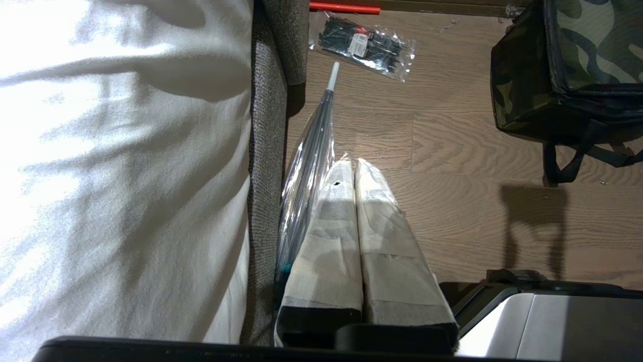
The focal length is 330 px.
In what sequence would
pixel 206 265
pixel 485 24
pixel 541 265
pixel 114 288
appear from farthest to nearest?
pixel 485 24 > pixel 541 265 > pixel 206 265 > pixel 114 288

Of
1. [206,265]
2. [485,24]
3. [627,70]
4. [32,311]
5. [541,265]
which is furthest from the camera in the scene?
[485,24]

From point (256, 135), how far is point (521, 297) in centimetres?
37.8

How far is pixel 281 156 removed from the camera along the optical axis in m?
0.530

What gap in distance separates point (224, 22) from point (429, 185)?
1.738ft

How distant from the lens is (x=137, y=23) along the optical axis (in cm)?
15.5

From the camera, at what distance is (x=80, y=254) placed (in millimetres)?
132

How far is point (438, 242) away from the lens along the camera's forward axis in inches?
25.77

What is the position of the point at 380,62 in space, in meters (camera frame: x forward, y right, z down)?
(0.706, 0.130, -0.269)

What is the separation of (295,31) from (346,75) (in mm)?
301

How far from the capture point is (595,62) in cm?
51.2

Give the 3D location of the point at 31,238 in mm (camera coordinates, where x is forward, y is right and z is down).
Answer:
(120, -107, 20)

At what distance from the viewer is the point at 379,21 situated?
717 mm

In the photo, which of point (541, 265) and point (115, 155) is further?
point (541, 265)

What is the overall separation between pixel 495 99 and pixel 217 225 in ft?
2.166

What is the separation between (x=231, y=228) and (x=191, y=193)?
72mm

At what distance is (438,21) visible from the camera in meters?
0.713

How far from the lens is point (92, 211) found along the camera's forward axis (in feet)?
0.451

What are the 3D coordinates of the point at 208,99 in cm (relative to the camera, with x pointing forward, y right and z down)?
(22.6, -7.8, -6.0)

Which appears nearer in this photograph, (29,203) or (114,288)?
(29,203)

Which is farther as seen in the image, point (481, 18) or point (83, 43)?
point (481, 18)

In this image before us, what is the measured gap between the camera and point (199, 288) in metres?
0.219

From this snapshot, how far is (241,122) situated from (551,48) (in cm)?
51.9
